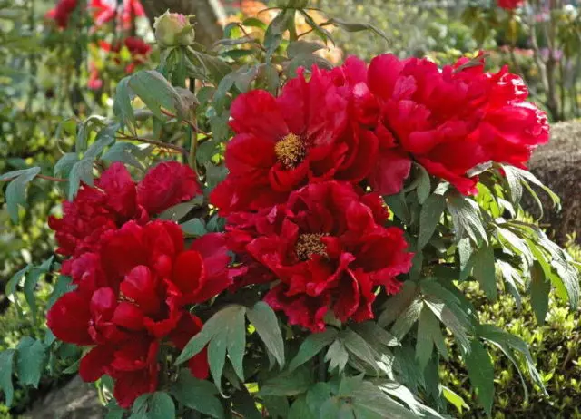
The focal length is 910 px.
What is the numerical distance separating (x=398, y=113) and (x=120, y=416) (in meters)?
0.74

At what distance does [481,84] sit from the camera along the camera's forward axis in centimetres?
160

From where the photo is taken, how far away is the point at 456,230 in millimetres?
1522

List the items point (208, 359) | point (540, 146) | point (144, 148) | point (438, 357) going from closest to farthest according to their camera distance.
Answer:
point (208, 359) → point (438, 357) → point (144, 148) → point (540, 146)

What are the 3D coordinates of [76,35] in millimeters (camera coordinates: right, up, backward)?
(-1271, 1034, -5414)

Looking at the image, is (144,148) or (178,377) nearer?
(178,377)

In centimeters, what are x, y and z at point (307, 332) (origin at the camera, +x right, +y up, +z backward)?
(3, -22, -162)

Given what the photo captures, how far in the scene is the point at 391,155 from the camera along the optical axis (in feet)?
5.14

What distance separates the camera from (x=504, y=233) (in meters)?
1.64

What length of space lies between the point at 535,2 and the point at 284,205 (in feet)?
15.7

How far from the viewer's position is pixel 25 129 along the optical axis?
4477 mm

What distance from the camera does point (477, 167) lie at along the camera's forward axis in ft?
5.31

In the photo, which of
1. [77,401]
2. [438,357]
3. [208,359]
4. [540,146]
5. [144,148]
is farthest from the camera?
[540,146]

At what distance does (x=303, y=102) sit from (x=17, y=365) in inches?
32.4

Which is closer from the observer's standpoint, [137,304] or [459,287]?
[137,304]

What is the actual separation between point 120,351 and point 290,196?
0.38 m

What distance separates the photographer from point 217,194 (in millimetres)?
1626

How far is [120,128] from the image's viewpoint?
1971 millimetres

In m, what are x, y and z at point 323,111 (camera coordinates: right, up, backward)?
(0.06, 0.17, -1.55)

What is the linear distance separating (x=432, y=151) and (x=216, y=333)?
1.59 feet

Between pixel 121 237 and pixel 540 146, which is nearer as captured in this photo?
pixel 121 237

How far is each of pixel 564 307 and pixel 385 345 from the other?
0.94 metres

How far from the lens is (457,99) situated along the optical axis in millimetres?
1555
